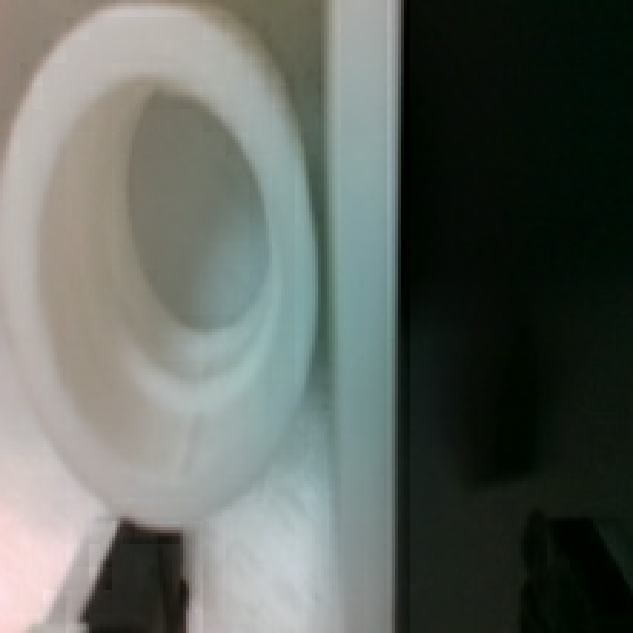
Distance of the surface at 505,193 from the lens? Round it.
3 in.
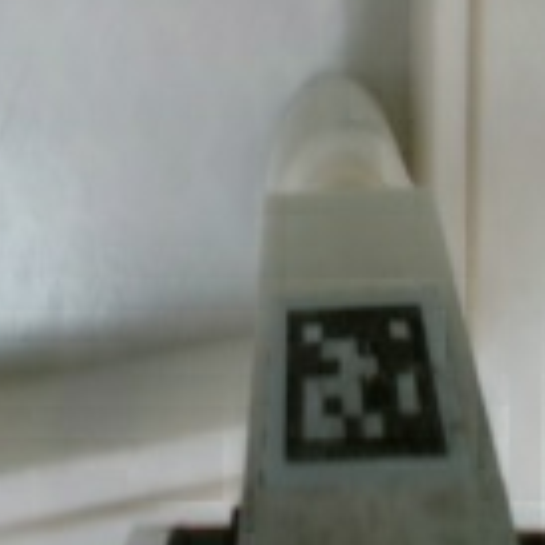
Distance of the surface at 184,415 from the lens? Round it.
6 in.
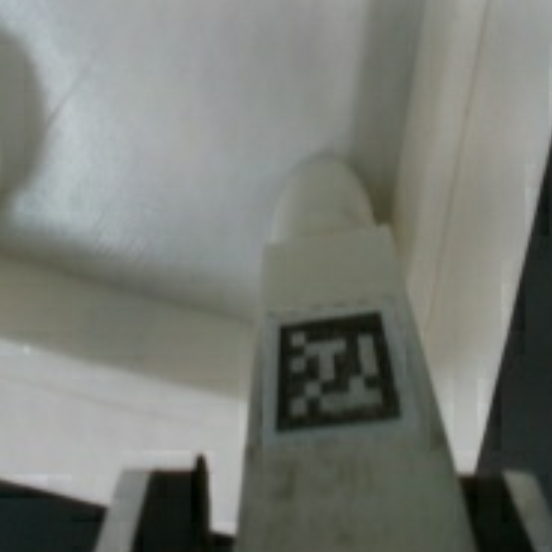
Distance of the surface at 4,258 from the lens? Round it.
6 in.
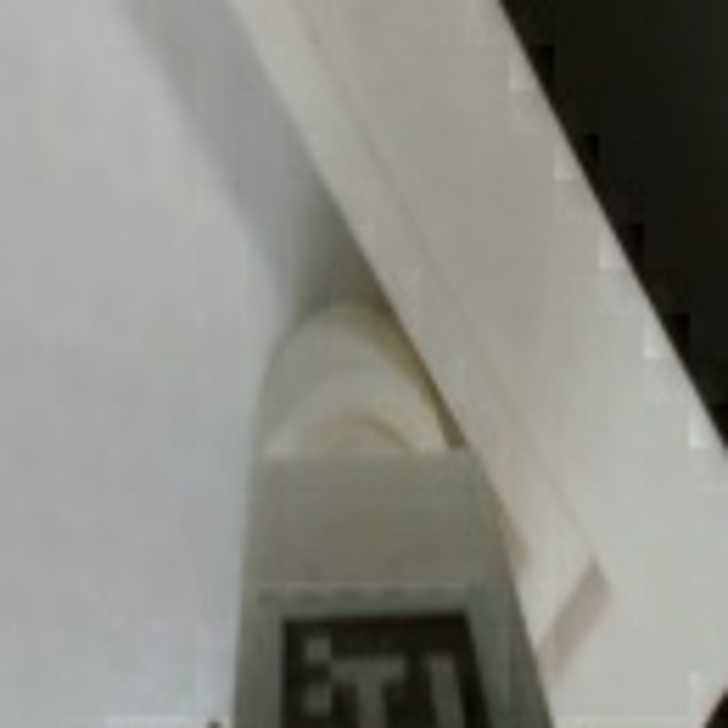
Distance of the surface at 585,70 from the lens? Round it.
6 in.
